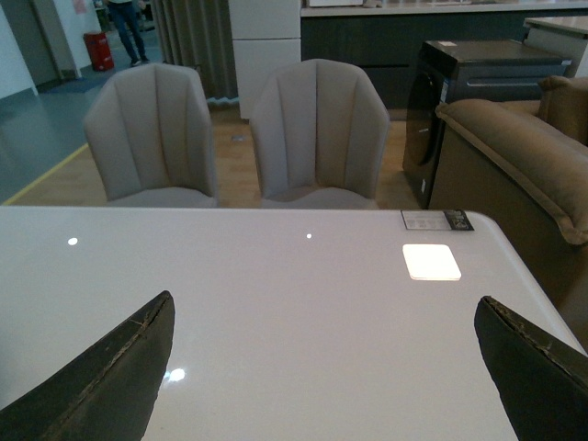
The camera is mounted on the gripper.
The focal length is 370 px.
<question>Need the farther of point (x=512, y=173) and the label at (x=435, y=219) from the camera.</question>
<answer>point (x=512, y=173)</answer>
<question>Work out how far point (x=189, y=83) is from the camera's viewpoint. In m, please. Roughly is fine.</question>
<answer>roughly 1.22 m</answer>
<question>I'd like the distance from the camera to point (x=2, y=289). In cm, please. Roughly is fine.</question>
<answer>roughly 62 cm</answer>
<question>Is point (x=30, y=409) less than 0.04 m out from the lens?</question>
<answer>no</answer>
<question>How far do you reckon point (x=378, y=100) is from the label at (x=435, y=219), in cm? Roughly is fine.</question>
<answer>roughly 54 cm</answer>
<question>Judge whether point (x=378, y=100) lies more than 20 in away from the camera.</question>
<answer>yes</answer>
